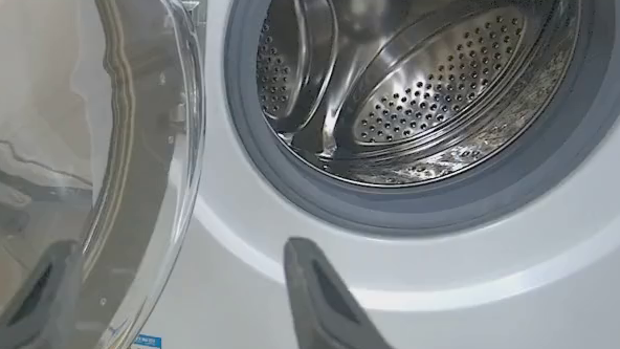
<question>Give the depth of the spot at pixel [414, 196] relative to the camera. Use cm.</question>
<answer>approx. 55.6 centimetres</answer>
<question>What distance separates the spot at pixel [382, 312] from the camera, in cm?</question>
<answer>approx. 56.0 centimetres</answer>
<question>Compared with the spot at pixel [236, 99], is the spot at pixel [555, 334] closer to the camera? Reply YES or NO.</question>
<answer>NO</answer>
<question>How far off is the spot at pixel [481, 215] from whoever took this picture, in cm?</question>
<answer>approx. 53.4 centimetres</answer>
